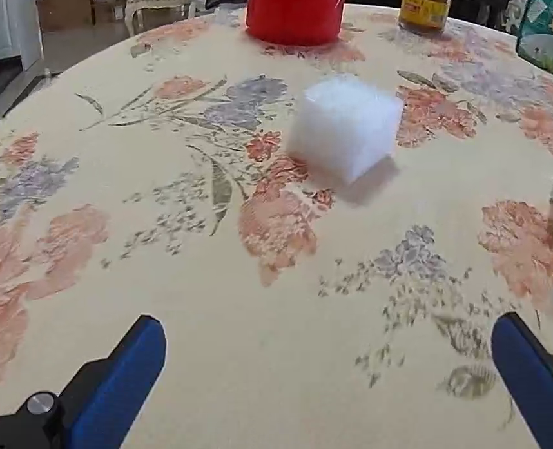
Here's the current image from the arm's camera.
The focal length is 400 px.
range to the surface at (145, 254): 22.2cm
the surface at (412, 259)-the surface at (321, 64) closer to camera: the surface at (412, 259)
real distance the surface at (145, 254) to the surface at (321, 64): 33.7cm
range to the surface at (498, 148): 34.2cm
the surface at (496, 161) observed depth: 32.2cm
